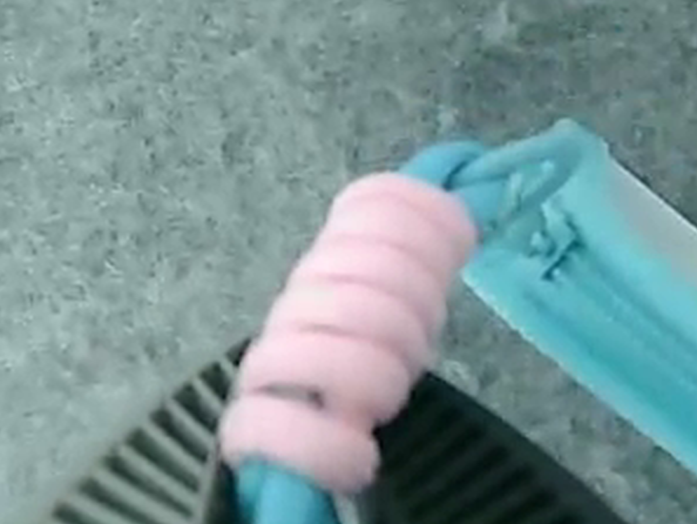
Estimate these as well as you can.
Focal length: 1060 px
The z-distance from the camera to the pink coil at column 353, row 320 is 10.5 centimeters.
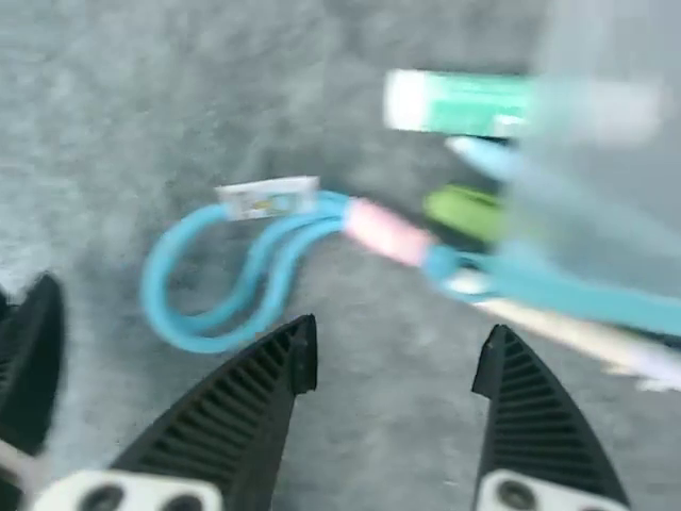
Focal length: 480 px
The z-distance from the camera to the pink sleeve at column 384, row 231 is 17.7 centimeters.
